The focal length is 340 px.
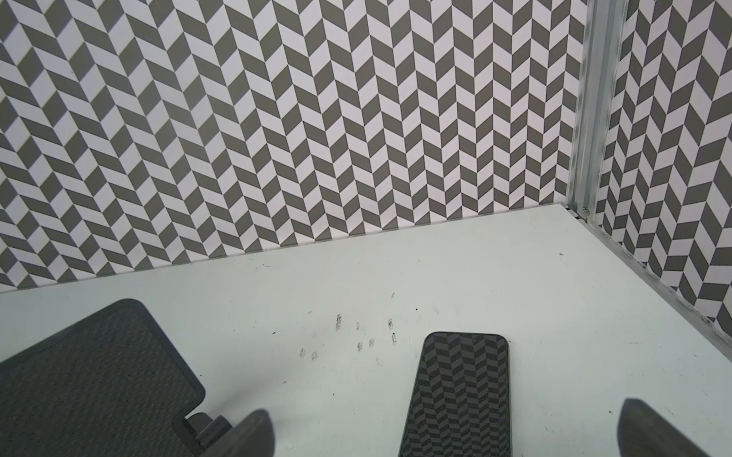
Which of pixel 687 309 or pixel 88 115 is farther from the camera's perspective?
pixel 88 115

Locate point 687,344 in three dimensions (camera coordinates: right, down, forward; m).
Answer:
(0.278, 0.094, 0.242)

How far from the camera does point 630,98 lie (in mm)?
353

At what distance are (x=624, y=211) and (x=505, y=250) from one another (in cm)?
18.7

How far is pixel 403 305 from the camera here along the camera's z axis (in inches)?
12.58

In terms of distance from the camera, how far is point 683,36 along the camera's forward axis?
277 mm

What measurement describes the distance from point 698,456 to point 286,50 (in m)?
0.438

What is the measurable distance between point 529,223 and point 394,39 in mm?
255

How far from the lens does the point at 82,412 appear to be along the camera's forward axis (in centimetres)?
17.4

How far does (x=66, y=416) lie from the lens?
17.1cm

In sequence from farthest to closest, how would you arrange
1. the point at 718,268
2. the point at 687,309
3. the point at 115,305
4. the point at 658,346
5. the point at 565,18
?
the point at 565,18, the point at 687,309, the point at 718,268, the point at 658,346, the point at 115,305

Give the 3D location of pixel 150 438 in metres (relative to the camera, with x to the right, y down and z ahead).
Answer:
(-0.105, 0.099, 0.191)

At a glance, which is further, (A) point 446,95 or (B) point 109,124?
(B) point 109,124

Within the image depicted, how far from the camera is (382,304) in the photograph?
12.76 inches

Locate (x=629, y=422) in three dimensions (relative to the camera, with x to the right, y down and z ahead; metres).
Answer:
(0.068, 0.047, 0.075)

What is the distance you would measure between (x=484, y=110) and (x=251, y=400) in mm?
393

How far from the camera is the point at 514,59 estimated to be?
15.33 inches

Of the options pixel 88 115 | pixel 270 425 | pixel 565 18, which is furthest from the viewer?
pixel 88 115

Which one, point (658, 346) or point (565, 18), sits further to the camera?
point (565, 18)

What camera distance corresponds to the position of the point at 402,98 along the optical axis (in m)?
0.421

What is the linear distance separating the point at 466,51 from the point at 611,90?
0.632 feet

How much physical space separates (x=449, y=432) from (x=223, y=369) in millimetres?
187

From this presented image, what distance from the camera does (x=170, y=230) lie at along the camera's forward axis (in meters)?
0.531
